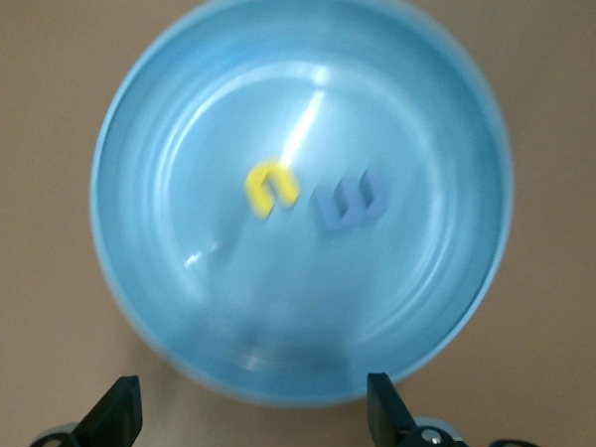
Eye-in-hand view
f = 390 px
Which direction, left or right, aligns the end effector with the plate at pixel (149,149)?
left
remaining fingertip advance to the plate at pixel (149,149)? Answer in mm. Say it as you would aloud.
forty-three millimetres
